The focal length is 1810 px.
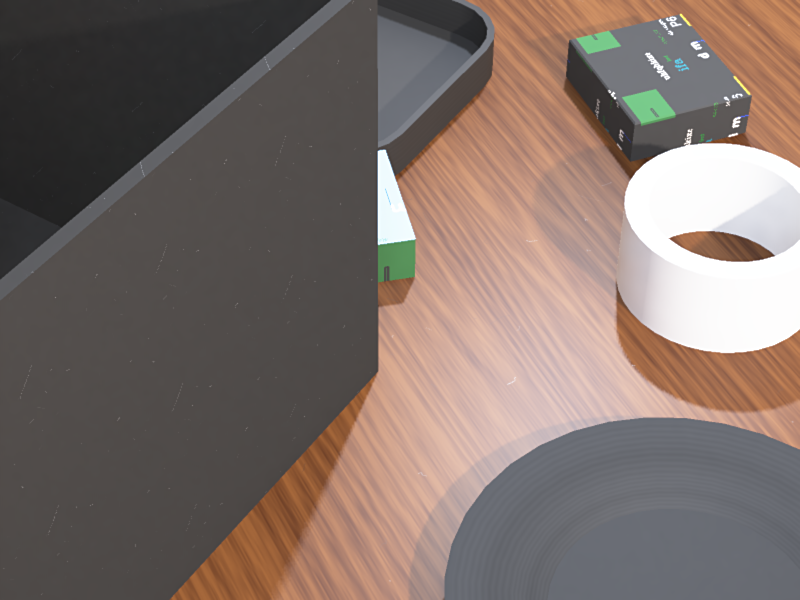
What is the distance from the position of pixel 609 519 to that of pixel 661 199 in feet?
0.614

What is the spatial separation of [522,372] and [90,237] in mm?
305

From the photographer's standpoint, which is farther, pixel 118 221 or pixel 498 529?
pixel 498 529

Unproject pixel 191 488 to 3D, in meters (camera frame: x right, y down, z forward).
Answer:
(-0.085, 0.077, 0.737)

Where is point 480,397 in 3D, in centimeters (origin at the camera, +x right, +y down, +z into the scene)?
(3.7, 4.5, 84.4)

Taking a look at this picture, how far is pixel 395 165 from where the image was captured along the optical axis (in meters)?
0.954

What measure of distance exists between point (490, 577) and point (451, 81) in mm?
323

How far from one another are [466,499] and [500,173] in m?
0.225

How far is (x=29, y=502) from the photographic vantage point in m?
0.634

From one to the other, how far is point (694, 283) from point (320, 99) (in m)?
0.228

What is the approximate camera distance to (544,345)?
869 mm

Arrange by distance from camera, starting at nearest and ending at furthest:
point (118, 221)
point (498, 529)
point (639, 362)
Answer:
point (118, 221) → point (498, 529) → point (639, 362)

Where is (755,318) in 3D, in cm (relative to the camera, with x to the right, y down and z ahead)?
(16.7, 0.9, 85.2)

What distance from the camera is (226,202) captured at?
670 millimetres

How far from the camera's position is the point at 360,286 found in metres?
0.801

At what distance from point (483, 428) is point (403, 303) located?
9.0 cm

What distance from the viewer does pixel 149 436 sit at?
27.15 inches

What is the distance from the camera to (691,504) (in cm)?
79.2

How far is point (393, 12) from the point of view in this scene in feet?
3.478

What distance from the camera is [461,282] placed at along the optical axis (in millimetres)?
900

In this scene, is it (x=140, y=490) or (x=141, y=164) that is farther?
(x=140, y=490)

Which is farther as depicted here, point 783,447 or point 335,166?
point 783,447

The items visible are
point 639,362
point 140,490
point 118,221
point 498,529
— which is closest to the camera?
point 118,221
